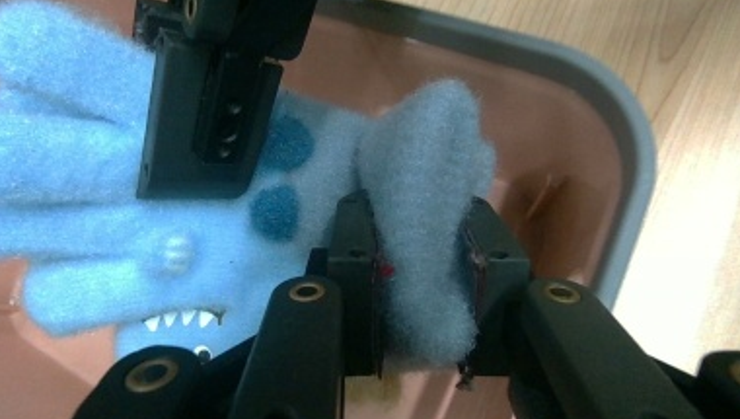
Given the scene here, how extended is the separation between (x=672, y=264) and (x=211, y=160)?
0.623 ft

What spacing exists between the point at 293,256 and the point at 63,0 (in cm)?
20.1

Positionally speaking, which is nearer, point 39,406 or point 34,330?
point 39,406

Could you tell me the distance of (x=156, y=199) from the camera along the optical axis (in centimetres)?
9.8

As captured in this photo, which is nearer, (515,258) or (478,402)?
(515,258)

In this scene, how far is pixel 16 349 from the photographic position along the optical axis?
0.207 meters

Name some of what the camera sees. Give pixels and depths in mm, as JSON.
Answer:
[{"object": "fuzzy blue glove", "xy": [250, 223], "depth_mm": 109}]

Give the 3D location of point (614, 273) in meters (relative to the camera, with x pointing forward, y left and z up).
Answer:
(0.100, -0.058, -0.015)

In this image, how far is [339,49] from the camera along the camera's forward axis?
16.7cm

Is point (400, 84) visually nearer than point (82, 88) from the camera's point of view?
No

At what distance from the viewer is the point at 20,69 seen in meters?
0.082

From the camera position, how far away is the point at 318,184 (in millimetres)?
100

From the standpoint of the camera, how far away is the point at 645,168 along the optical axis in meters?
0.108

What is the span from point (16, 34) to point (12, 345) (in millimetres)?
197

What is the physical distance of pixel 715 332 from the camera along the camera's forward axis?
16.9 cm

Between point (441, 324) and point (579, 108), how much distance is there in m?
0.090

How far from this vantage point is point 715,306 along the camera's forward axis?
0.172 meters

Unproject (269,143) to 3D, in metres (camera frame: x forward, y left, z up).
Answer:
(0.113, 0.027, 0.018)
